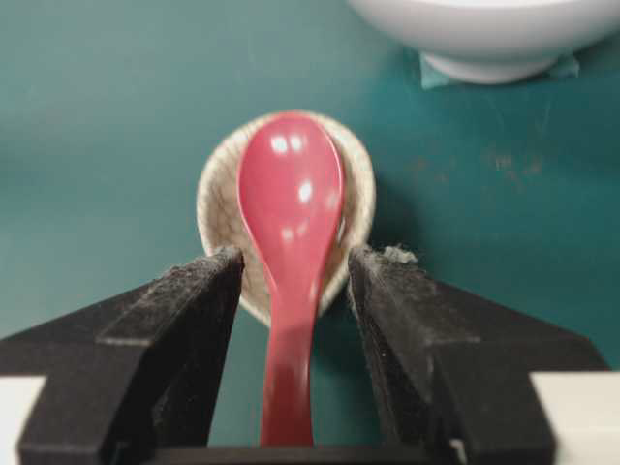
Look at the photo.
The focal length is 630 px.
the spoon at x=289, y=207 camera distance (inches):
8.5
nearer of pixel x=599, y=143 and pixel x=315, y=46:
pixel x=599, y=143
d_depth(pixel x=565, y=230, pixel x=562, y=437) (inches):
5.8
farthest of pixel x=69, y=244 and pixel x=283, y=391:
pixel x=69, y=244
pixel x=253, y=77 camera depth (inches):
11.7
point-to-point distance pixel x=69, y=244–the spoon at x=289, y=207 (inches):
3.8
